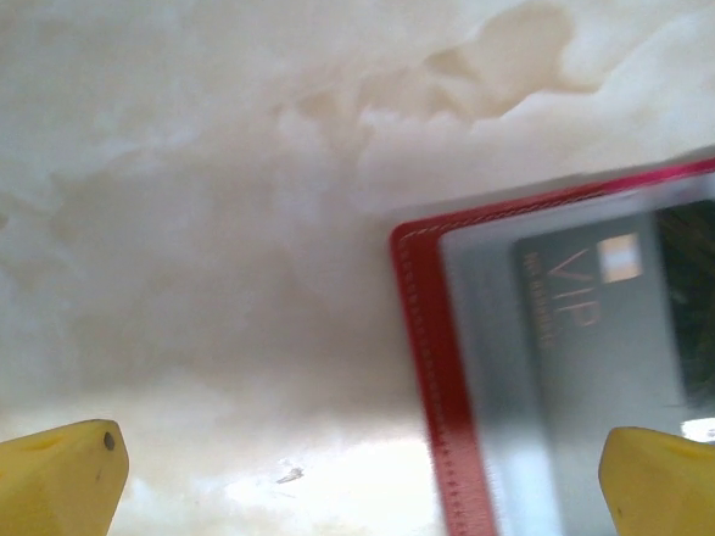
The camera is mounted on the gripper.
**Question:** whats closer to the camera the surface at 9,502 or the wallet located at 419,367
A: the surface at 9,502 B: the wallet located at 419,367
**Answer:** A

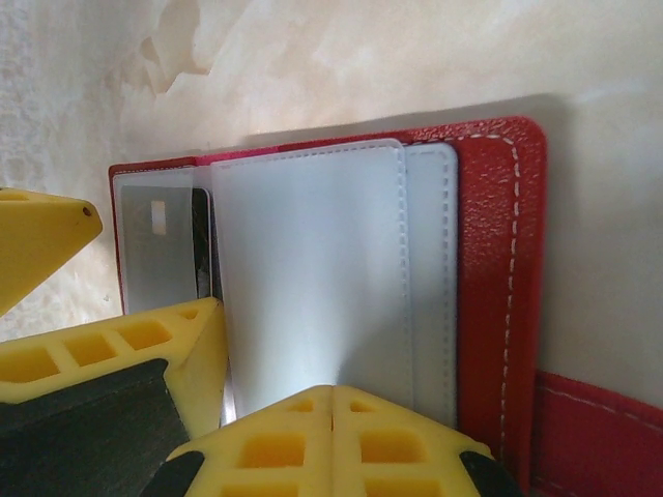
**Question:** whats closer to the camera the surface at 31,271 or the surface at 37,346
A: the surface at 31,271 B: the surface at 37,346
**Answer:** B

